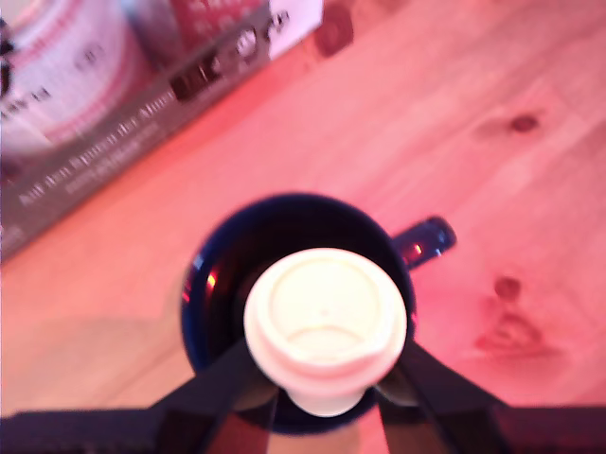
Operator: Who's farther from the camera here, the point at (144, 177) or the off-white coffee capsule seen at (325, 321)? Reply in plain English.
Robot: Seen from the camera, of the point at (144, 177) and the off-white coffee capsule seen at (325, 321) the further one is the point at (144, 177).
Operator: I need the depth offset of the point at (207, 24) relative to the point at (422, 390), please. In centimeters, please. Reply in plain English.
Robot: The point at (207, 24) is farther from the camera than the point at (422, 390) by 12.9 cm.
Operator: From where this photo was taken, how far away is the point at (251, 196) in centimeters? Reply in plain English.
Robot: The camera is separated from the point at (251, 196) by 25.5 cm.
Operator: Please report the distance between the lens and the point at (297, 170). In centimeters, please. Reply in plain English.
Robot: Measured from the camera, the point at (297, 170) is 26.0 cm away.
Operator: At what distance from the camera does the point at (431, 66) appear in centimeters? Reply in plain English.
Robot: In this image, the depth of the point at (431, 66) is roughly 28.2 cm.
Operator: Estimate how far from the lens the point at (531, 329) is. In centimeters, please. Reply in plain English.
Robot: From the lens, the point at (531, 329) is about 24.5 cm away.
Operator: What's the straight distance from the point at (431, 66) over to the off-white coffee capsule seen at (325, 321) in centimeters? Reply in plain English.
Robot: Straight-line distance, the point at (431, 66) to the off-white coffee capsule seen at (325, 321): 24.0 cm.
